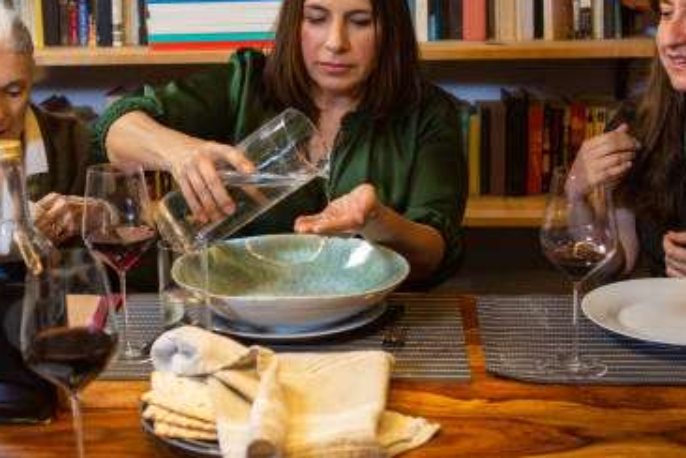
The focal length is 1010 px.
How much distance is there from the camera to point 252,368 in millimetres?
1103

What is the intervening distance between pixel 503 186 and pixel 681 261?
138cm

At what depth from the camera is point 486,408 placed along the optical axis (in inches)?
43.6

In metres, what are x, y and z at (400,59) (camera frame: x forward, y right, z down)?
(1.94, 0.11, -0.33)

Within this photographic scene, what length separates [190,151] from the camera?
4.44ft

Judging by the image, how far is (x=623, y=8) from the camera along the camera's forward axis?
2.79 m

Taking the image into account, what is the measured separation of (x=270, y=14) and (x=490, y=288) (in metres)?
1.10

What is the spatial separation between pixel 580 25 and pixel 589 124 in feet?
0.92

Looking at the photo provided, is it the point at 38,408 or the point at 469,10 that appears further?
the point at 469,10

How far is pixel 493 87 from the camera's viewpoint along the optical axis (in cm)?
310

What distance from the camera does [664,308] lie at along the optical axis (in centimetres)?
139

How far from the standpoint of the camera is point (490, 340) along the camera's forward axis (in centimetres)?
130

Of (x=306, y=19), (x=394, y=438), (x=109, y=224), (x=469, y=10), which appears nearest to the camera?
(x=394, y=438)

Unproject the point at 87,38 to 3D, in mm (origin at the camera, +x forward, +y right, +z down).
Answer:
(2894, -746, -555)

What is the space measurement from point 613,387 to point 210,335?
1.50 feet

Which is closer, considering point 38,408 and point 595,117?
point 38,408

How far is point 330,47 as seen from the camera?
6.06 feet

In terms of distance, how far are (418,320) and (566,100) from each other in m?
1.73

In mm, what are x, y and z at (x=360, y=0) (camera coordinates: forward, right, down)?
(1858, 33, -423)

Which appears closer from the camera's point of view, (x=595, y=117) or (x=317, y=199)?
(x=317, y=199)

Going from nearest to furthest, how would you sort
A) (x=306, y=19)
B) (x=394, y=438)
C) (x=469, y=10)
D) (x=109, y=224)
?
(x=394, y=438)
(x=109, y=224)
(x=306, y=19)
(x=469, y=10)

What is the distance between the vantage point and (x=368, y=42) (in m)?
1.88

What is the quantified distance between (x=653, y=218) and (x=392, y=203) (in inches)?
19.3
